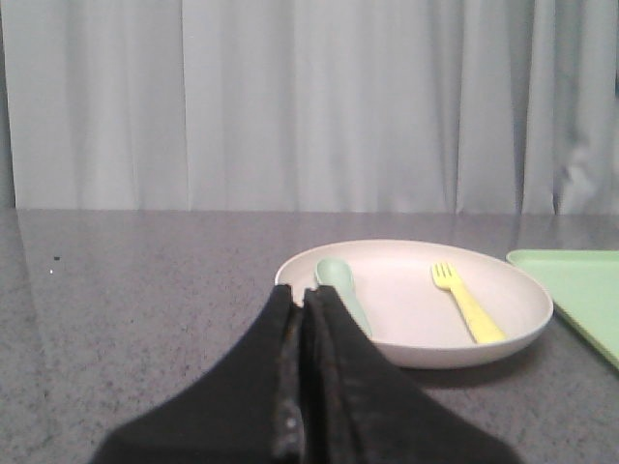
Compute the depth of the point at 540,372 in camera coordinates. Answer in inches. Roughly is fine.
That's 13 inches.
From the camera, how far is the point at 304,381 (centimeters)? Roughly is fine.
The point at 304,381 sits about 11 centimeters away.
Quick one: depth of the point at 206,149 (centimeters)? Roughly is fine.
The depth is 76 centimeters.
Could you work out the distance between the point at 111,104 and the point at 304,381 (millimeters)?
Best guess: 738 millimeters.
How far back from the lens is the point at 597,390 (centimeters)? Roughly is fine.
Roughly 30 centimeters from the viewpoint.
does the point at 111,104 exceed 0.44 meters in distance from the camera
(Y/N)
Y
